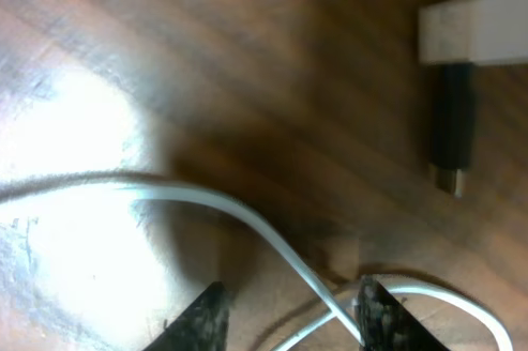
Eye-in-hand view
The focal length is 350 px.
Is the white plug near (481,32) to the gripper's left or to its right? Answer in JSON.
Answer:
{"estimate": "right"}
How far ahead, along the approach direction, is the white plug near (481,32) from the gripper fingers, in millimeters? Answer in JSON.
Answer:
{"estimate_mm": 12}
